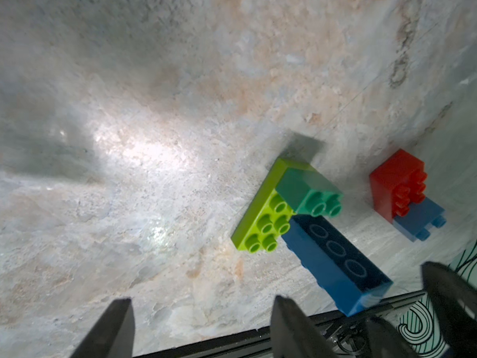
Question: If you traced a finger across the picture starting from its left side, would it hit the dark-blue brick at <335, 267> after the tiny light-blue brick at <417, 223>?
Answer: no

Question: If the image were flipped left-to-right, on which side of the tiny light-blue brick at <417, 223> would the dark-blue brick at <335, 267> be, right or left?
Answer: right

